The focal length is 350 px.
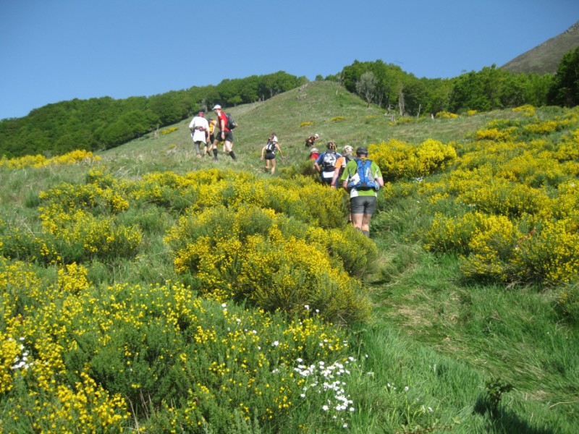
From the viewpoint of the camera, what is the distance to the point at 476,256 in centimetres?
468

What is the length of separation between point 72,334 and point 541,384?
386 centimetres

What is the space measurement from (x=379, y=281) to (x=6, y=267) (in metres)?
4.67

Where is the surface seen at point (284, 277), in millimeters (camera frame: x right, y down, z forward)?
(-57, 630, 3641)

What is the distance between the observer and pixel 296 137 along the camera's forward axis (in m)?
29.2

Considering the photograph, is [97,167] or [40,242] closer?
[40,242]

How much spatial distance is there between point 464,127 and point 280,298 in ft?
56.0

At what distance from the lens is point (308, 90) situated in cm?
6469

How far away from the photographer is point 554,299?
3818 mm

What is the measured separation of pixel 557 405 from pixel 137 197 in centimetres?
698

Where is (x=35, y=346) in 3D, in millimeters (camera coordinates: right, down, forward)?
(-1864, 952, 2559)

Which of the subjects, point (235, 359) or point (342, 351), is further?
point (342, 351)

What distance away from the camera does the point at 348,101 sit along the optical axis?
58.3 metres

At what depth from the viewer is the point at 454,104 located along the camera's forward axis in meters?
65.6

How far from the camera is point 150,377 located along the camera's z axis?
2.46m

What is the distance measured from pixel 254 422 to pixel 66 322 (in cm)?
171

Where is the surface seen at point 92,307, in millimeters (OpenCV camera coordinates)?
(-1720, 786, 3045)

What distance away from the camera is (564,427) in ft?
8.00

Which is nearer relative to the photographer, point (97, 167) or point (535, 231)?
point (535, 231)

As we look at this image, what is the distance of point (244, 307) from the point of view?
3646 millimetres

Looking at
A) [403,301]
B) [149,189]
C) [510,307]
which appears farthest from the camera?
[149,189]

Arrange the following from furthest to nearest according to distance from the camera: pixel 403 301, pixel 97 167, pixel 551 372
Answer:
pixel 97 167, pixel 403 301, pixel 551 372

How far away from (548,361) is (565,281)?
1.27 m
